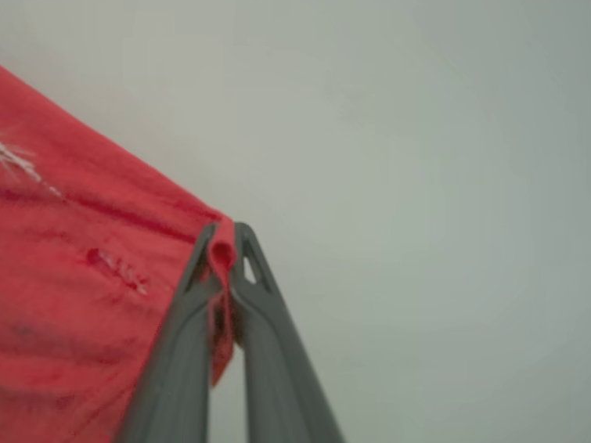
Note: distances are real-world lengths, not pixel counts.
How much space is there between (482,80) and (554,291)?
18.5cm

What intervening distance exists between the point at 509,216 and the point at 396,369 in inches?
6.51

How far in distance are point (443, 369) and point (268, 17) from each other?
1.109 ft

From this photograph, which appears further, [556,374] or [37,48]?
[556,374]

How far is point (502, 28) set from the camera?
0.970 feet

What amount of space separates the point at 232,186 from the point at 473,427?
328 millimetres

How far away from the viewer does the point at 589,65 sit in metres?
0.307

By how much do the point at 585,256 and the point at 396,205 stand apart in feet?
0.513

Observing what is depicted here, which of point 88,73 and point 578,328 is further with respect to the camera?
point 578,328

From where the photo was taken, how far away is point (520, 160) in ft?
1.055

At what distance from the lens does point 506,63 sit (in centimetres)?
30.3

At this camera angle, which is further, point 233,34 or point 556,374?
point 556,374

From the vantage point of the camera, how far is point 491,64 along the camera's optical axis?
0.303m

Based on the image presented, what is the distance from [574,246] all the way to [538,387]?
13.8 centimetres

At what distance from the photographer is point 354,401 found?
1.274ft

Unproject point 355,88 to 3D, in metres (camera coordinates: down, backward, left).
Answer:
(-0.102, -0.302, -0.045)

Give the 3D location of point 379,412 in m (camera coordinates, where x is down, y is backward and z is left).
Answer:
(0.185, -0.393, -0.079)

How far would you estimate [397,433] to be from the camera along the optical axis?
0.402 m

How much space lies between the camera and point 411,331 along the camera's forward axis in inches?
14.31

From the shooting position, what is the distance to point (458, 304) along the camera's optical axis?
14.02 inches

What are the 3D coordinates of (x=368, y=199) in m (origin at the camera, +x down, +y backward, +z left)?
(-0.018, -0.324, -0.057)
